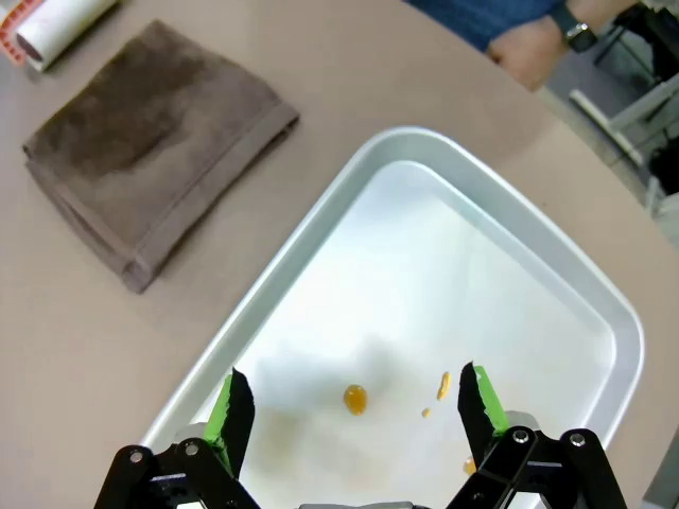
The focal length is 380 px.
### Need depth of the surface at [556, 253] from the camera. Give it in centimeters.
26.9 centimeters.

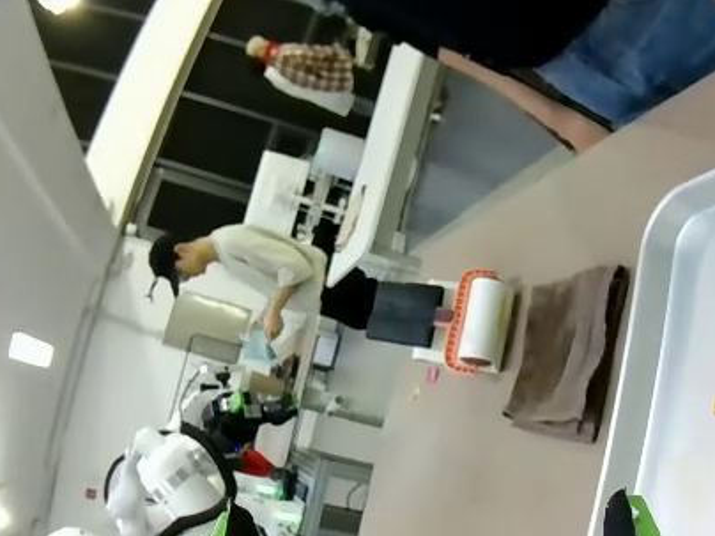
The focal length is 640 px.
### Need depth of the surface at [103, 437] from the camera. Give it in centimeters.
531.1 centimeters.

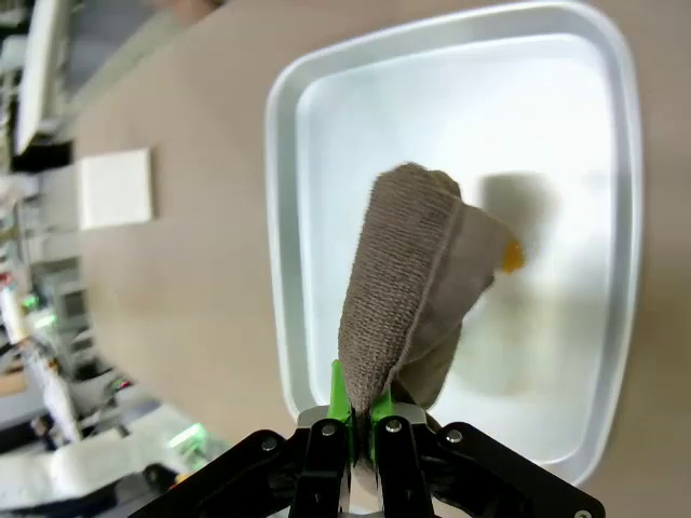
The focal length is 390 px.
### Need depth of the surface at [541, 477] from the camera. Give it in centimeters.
7.7 centimeters.

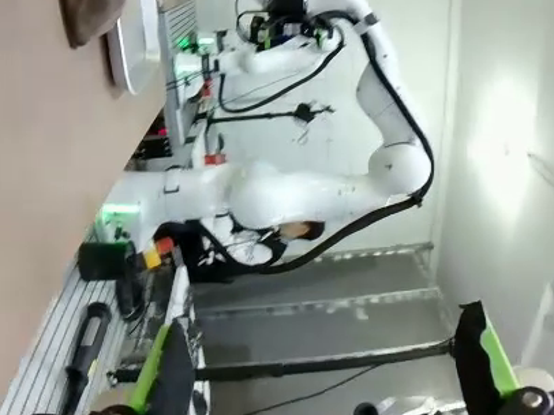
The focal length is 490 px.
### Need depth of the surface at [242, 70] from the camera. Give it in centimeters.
213.3 centimeters.

